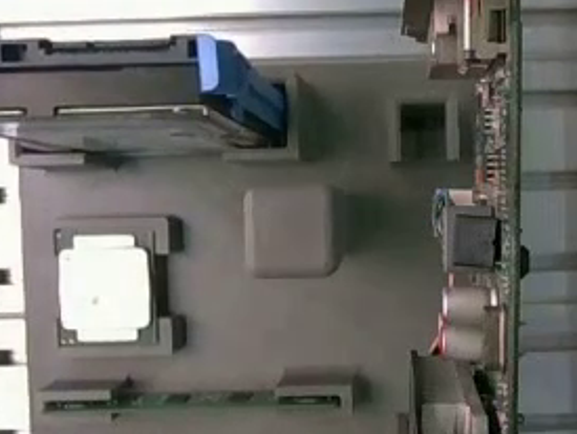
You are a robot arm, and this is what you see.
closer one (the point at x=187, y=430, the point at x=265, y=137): The point at x=265, y=137.
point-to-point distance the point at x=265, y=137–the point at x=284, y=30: 9cm.
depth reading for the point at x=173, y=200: 41cm.
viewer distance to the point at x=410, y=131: 37cm.
